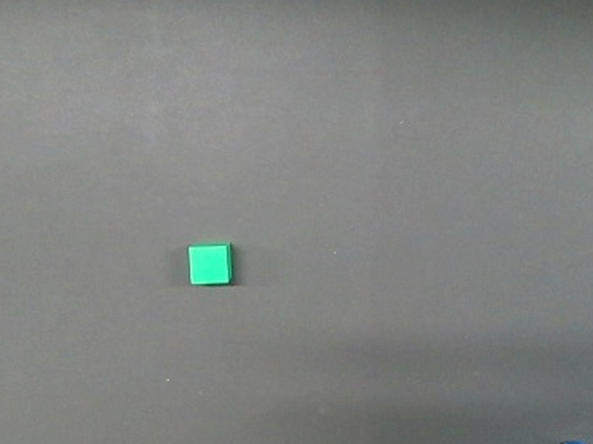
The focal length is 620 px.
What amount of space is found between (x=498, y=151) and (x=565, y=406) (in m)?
0.265

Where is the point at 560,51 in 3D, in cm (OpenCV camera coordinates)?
(24.1, -15.4, 59.2)

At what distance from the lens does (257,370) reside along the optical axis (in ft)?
1.995

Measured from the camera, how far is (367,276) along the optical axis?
60.3 centimetres

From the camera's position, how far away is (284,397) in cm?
61.0

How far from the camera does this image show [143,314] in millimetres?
603

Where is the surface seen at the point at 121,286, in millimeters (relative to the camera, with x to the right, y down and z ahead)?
(-175, 64, 601)

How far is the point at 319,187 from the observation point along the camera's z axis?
1.958 ft

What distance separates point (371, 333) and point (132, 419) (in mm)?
261

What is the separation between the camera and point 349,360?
60.8cm

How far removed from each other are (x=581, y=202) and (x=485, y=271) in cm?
10.9

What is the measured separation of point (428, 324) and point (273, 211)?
0.620ft

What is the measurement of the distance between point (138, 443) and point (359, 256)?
298 millimetres

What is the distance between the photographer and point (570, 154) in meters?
0.598

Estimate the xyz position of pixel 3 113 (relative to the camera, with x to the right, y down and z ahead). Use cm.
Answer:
(-28.1, -10.4, 58.8)

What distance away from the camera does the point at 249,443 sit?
0.613 metres

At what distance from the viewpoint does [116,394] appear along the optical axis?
0.608m

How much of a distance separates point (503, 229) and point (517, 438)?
21.5cm
